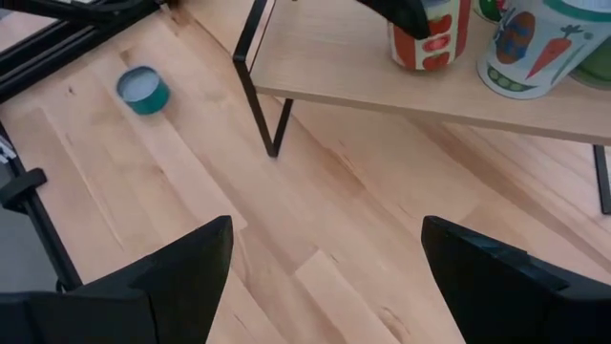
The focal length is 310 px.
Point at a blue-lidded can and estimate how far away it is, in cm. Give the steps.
Location: (143, 90)
Edges: (126, 72), (161, 108)
Apparent span = √((161 − 126)² + (108 − 72)²) = 50 px
Actual span ≈ 7.2 cm
Distance = focal length × actual span ÷ apparent span = 310 × 7.2 ÷ 50 = 44.6 cm
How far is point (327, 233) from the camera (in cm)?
36.7
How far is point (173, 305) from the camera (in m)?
0.066
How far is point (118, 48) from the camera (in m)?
0.508
